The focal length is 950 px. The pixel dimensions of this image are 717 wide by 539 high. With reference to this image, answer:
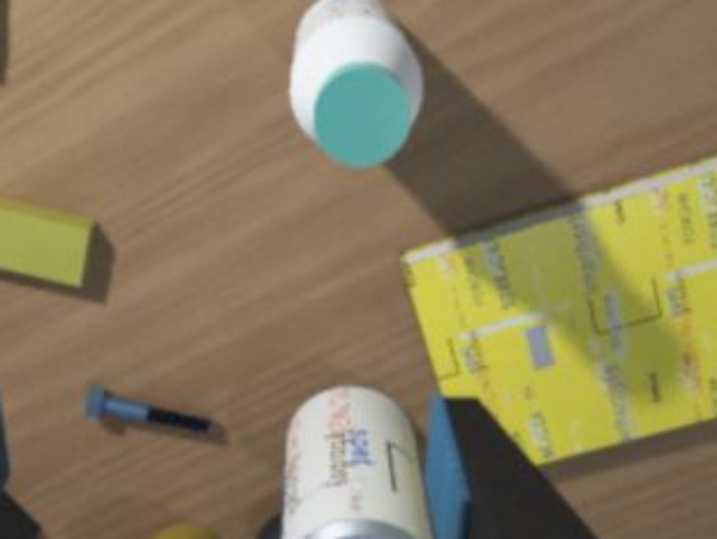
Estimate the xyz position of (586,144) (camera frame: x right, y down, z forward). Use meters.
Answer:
(0.103, -0.056, 0.448)

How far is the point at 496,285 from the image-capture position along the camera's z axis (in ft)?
1.485

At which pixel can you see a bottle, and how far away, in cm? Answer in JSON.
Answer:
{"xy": [361, 89], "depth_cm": 29.3}

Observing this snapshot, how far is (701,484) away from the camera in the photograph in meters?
0.519

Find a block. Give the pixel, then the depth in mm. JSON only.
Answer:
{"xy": [3, 232], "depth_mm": 435}

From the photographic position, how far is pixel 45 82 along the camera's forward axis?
1.397 ft

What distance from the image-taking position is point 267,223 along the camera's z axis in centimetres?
45.4

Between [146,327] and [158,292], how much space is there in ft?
0.066

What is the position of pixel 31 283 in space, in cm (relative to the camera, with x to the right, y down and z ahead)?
(-16.2, 0.7, 46.0)

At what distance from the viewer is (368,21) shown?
1.082ft

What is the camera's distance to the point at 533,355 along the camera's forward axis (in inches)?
18.38

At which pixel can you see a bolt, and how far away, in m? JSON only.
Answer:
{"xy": [142, 412], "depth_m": 0.475}

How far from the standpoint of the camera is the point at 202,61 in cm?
42.6

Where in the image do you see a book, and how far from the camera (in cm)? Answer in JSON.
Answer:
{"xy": [639, 304], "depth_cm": 45.9}

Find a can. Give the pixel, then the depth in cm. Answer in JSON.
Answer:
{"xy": [355, 519], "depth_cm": 37.8}

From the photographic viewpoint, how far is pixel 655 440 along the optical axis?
0.508m
